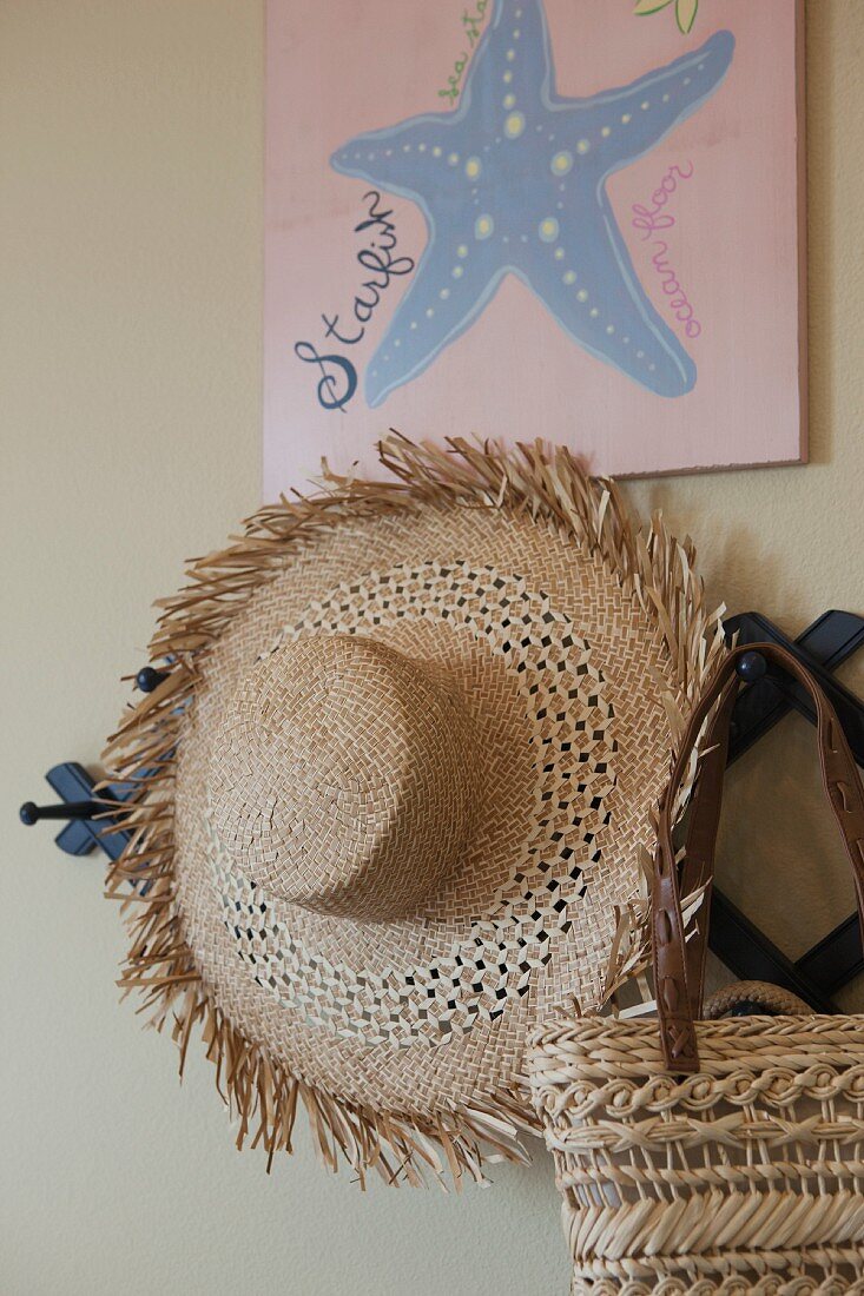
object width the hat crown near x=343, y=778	17.3 centimeters
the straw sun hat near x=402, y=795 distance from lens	114.0 centimeters
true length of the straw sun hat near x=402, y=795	47.9 centimeters
